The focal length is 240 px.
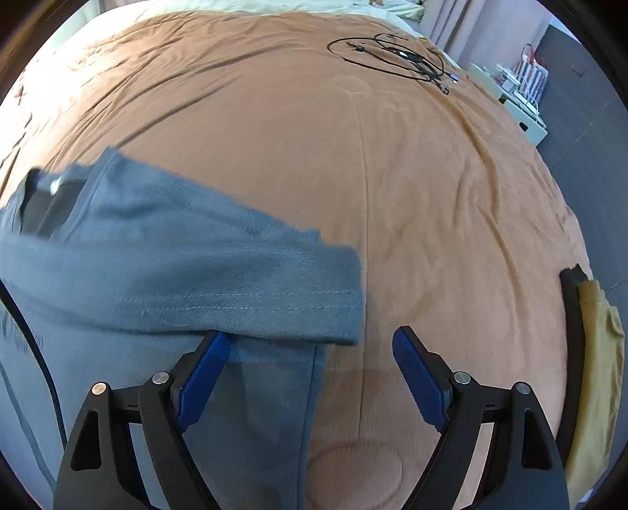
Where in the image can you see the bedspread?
(393,195)

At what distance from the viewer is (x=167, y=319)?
124 mm

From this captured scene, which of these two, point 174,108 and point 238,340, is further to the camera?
point 174,108

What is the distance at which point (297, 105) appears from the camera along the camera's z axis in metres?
0.214

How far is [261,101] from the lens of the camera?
0.212 m

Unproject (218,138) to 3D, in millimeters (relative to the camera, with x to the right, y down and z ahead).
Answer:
(-81, -112, 187)

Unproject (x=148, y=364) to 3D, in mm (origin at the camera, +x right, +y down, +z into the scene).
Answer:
(-96, 59, 116)

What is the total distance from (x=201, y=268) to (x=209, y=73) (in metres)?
0.281

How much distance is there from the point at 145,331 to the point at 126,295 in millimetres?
25

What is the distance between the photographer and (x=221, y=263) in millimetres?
135

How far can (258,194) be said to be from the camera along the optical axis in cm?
17.0

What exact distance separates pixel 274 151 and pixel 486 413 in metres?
0.213

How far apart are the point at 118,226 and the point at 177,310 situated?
8.9 centimetres

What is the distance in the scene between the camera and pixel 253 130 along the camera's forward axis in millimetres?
194

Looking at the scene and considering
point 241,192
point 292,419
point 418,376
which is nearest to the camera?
point 418,376

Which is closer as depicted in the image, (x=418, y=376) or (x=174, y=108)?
(x=418, y=376)

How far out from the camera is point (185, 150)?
0.180 metres

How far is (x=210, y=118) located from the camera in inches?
7.73
